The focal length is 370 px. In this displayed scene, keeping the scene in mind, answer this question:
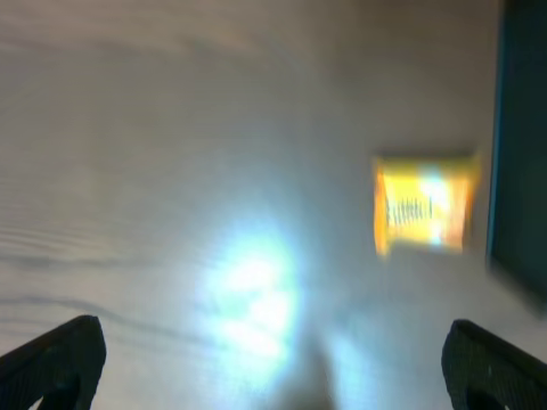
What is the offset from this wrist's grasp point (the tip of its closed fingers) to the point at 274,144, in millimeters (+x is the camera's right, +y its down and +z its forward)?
(2, -83, 201)

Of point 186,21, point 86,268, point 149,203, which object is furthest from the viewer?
point 86,268

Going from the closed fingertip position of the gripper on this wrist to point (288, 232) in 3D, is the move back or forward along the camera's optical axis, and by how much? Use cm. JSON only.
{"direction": "forward", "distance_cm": 21.2}

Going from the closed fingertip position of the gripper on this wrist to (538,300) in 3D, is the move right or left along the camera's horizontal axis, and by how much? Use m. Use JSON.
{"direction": "right", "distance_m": 0.162}

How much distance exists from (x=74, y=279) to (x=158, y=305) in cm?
8.8

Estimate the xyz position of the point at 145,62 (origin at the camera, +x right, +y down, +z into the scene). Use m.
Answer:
(-0.106, -0.118, 0.303)

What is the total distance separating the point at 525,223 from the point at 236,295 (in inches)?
8.78

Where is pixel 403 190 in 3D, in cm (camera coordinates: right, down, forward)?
(9.2, -1.0, 26.3)

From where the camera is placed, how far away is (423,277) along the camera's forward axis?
295 mm

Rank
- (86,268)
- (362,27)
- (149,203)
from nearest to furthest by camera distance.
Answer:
(362,27) → (149,203) → (86,268)

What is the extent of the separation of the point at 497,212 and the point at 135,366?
1.134ft

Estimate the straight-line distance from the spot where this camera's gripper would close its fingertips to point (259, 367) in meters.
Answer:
0.264

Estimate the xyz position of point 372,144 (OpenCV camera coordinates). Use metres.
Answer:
(0.075, -0.047, 0.284)

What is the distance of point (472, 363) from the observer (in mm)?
82

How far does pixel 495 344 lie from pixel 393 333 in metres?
0.250

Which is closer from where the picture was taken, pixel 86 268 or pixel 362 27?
pixel 362 27

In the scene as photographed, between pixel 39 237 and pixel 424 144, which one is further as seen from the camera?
pixel 39 237

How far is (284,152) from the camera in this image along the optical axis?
11.66 inches

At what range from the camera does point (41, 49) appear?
1.036ft

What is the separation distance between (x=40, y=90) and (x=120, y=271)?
17.6 cm

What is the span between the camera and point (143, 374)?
0.356 m

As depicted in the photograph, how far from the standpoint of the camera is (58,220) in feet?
1.121

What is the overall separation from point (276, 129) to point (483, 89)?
0.153 meters

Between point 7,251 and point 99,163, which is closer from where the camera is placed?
point 99,163

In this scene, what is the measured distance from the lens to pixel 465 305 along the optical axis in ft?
0.963

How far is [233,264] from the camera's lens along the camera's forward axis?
320 millimetres

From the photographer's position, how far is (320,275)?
309 millimetres
